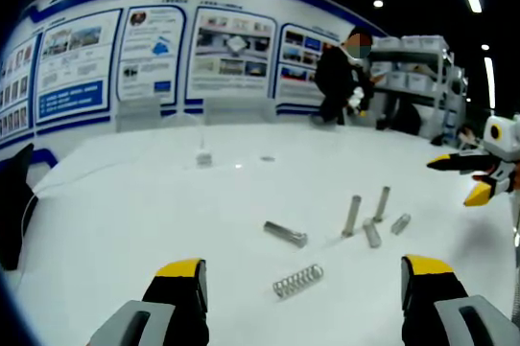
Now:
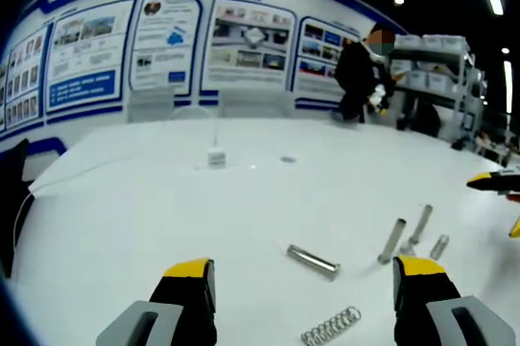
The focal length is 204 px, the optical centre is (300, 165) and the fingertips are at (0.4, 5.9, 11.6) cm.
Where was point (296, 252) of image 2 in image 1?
[270, 227]
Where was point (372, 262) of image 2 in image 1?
[337, 235]
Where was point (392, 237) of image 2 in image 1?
[351, 213]
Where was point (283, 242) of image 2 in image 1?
[261, 222]
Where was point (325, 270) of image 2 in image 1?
[294, 239]
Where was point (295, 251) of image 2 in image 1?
[270, 226]
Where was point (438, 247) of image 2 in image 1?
[399, 224]
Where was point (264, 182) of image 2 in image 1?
[246, 177]
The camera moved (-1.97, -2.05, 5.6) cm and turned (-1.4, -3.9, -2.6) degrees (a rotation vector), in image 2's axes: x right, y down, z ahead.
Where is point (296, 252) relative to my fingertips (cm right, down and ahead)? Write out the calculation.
In image 1: (270, 227)
Lens distortion: too large to triangulate
Estimated depth ≈ 20.0 cm
Right of the camera ≈ -0.5 cm
Down from the camera ≈ 9.2 cm
From the fingertips = (right, down, depth) - fingertips = (-0.5, 9.2, 20.0) - (0.4, 5.9, 11.6) = (-0.9, 3.3, 8.4) cm
Between the fingers? no
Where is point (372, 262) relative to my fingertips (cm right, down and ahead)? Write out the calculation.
In image 1: (337, 235)
Lens distortion: too large to triangulate
Estimated depth ≈ 20.4 cm
Right of the camera ≈ 8.2 cm
Down from the camera ≈ 11.1 cm
From the fingertips = (right, down, depth) - fingertips = (8.2, 11.1, 20.4) - (0.4, 5.9, 11.6) = (7.8, 5.2, 8.8) cm
Between the fingers? no
